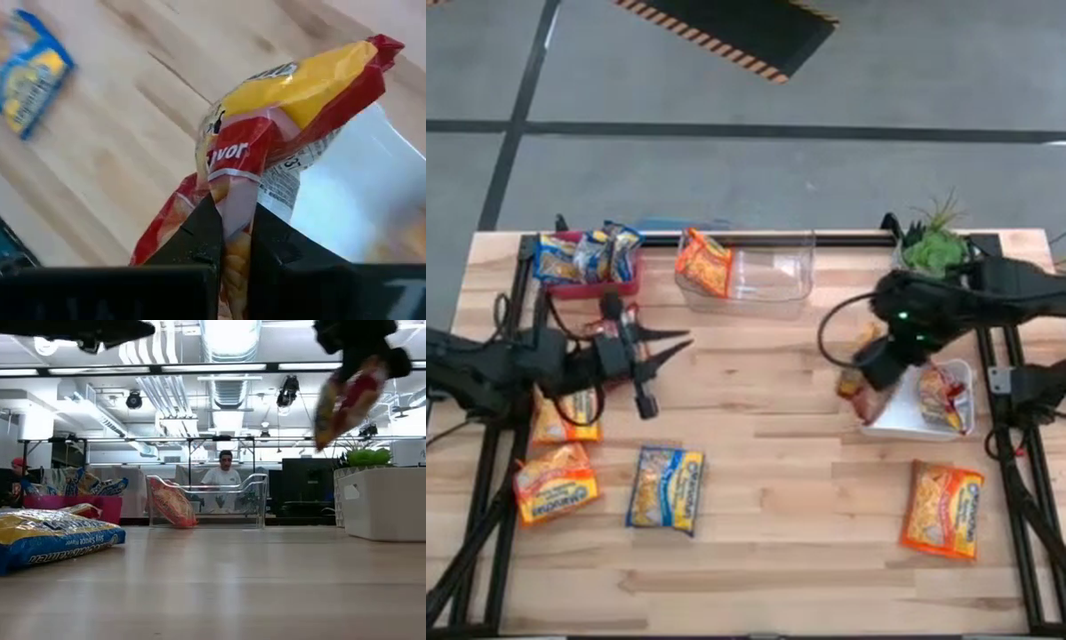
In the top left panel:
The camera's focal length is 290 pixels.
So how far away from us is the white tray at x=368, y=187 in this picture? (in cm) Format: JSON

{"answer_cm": 27.4}

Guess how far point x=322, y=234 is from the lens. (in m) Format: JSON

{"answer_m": 0.294}

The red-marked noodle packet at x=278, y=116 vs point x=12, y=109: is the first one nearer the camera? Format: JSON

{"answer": true}

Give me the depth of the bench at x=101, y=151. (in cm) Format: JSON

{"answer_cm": 37.8}

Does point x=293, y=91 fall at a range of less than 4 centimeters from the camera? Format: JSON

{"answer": false}

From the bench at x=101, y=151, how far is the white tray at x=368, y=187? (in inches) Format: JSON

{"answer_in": 12.3}

